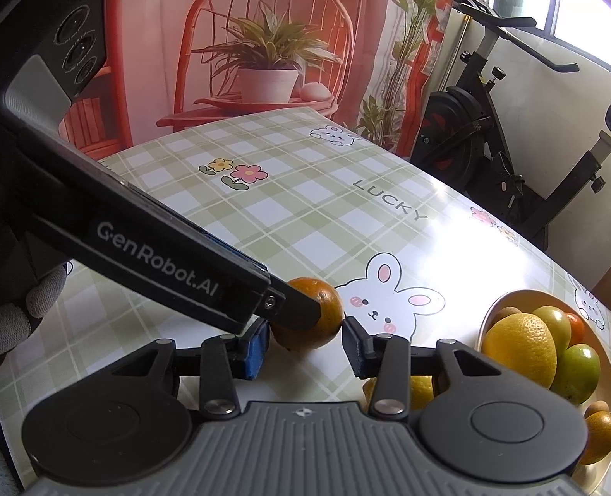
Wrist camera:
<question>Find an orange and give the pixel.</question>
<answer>(x=332, y=314)</answer>
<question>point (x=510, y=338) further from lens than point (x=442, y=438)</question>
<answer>Yep</answer>
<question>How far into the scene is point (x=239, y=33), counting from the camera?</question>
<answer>Maybe 45.9 cm.</answer>
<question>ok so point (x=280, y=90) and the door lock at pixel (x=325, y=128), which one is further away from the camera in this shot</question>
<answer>I can't tell, because I don't see any door lock.</answer>
